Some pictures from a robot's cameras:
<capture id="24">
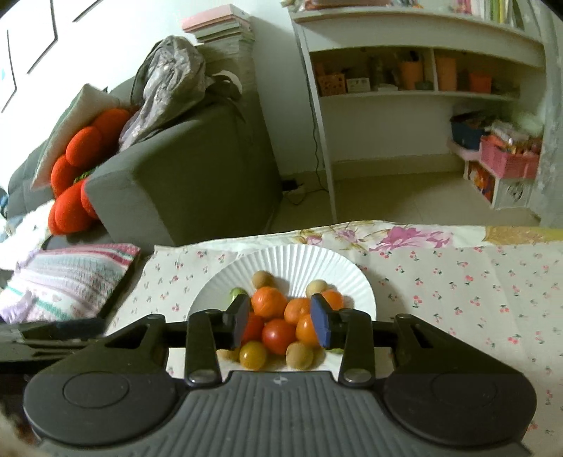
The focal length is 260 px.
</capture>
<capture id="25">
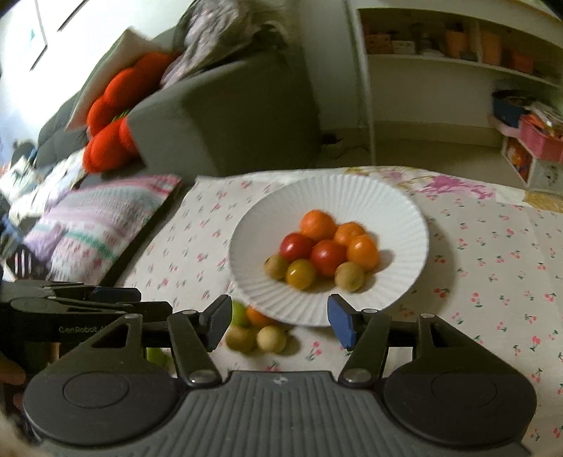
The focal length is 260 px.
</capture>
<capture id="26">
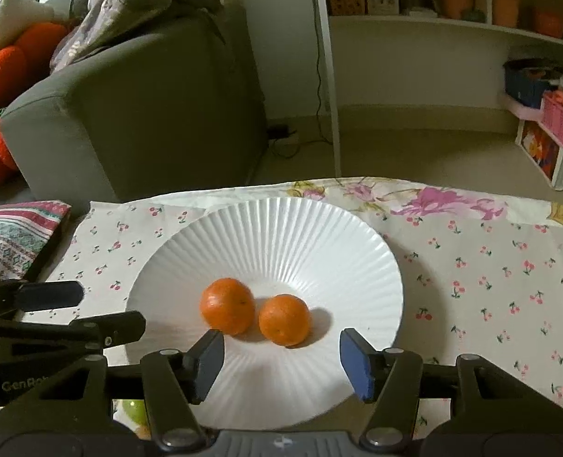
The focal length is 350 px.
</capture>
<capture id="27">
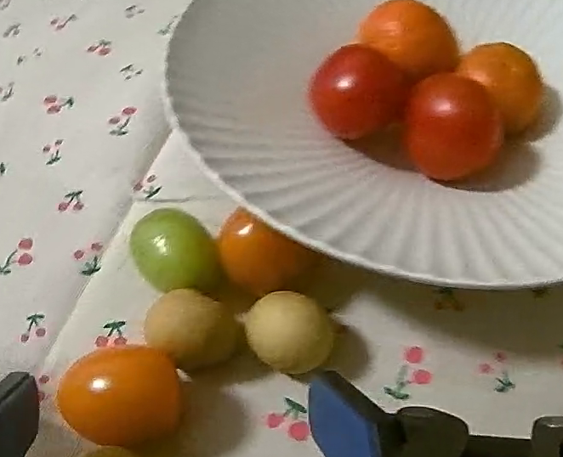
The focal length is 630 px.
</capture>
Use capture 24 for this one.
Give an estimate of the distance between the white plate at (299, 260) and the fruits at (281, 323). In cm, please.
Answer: about 10.2 centimetres
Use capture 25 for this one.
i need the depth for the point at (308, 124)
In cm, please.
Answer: about 92.9 centimetres
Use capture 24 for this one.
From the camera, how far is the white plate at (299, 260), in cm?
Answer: about 33.7 centimetres
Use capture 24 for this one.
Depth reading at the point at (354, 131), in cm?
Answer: about 111.4 centimetres
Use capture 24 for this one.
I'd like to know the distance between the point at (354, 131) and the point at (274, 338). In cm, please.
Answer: about 111.3 centimetres
